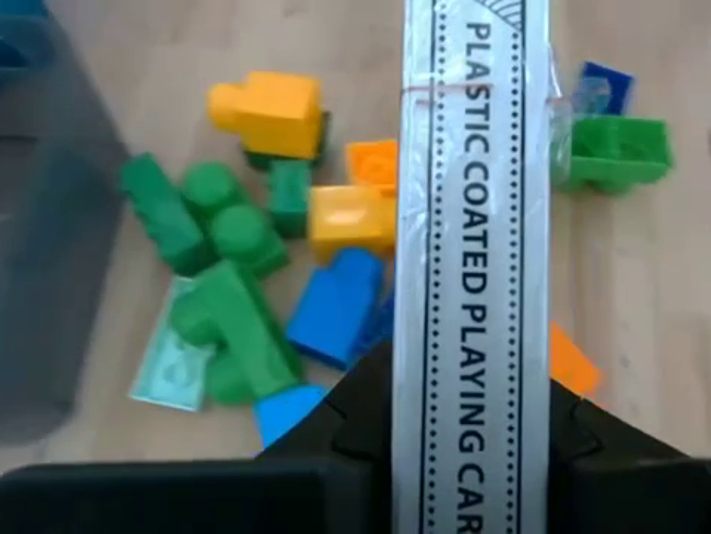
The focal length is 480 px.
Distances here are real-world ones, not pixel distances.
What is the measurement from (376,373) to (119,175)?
24.4 centimetres

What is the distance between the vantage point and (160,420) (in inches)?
9.42

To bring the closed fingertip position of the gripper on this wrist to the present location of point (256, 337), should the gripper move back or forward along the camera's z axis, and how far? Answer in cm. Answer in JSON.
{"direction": "forward", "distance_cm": 10.3}

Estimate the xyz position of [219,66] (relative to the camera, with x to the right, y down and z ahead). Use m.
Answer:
(-0.090, -0.133, 0.326)

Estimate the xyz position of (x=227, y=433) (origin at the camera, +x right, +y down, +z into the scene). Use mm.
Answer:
(-62, 81, 236)

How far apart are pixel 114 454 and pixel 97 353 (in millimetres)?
52

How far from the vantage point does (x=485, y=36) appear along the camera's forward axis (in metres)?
0.062

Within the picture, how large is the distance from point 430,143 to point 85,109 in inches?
9.62

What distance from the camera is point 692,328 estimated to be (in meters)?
0.247

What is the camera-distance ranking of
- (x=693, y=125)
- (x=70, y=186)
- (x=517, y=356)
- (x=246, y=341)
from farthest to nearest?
(x=693, y=125)
(x=70, y=186)
(x=246, y=341)
(x=517, y=356)

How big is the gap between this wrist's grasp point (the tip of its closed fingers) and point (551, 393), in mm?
37

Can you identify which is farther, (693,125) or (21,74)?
(693,125)

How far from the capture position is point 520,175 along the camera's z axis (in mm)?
60

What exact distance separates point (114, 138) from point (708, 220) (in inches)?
13.60

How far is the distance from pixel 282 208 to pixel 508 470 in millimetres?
207

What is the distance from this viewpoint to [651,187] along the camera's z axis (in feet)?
0.918

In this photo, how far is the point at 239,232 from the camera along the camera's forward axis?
0.237 meters

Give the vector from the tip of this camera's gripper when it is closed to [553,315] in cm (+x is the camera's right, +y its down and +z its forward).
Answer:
(9.0, 0.6, 14.4)

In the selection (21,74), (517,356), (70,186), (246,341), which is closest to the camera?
(517,356)

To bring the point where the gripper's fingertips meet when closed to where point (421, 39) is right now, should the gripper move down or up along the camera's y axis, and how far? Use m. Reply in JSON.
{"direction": "up", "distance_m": 0.050}

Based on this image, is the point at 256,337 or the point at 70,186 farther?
the point at 70,186

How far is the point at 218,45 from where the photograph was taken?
333mm

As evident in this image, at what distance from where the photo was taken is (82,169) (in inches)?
9.64

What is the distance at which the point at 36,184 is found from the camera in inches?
8.45

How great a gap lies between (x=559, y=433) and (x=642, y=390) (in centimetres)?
21.5

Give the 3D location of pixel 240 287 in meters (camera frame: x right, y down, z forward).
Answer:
(-0.050, 0.009, 0.215)

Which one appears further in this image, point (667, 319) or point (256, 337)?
point (667, 319)
